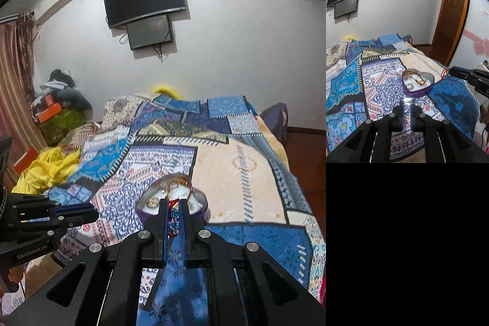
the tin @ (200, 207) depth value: 190 mm.
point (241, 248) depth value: 64 mm.
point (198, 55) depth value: 1119 mm.
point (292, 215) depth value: 167 mm.
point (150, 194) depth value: 241 mm.
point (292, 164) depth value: 1005 mm.
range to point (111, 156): 383 mm.
